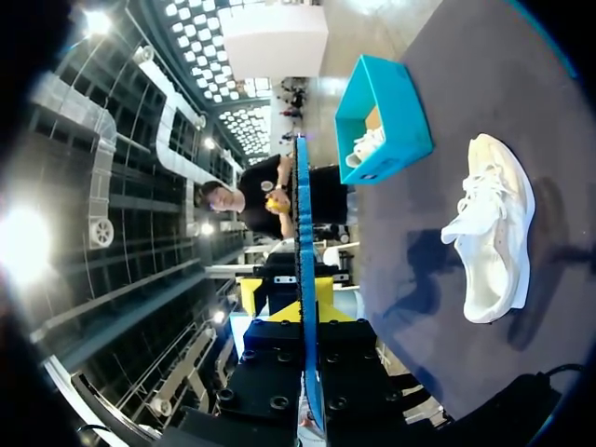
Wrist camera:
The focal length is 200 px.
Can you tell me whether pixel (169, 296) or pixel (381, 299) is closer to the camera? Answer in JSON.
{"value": "pixel (381, 299)"}
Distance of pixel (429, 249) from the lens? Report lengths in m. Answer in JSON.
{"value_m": 0.43}
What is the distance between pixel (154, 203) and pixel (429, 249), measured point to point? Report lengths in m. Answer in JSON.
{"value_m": 6.33}
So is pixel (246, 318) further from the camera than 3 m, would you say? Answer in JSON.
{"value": false}
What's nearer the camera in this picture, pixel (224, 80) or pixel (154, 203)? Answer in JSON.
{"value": "pixel (154, 203)"}
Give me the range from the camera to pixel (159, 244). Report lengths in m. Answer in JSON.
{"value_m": 4.65}
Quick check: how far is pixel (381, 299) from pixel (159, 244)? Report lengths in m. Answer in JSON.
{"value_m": 6.27}
